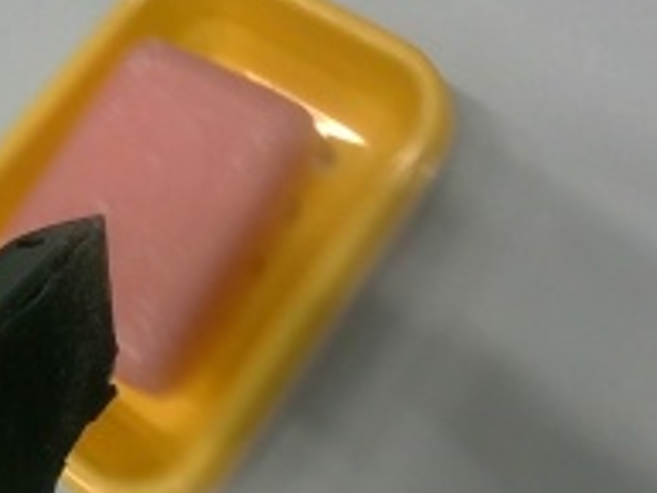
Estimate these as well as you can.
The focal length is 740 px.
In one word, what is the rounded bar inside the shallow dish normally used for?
Washing

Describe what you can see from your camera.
A pink, rounded rectangular block that looks like a bar of soap sits in a glossy yellow dish on a plain grey surface. A dark gripper finger reaches in from the left edge, and the view is somewhat blurry.

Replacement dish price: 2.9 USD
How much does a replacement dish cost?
2.9 USD

From this vantage point, how far off is the spot at 604,334, in metres? Digits only.
0.196

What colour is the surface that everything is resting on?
Grey

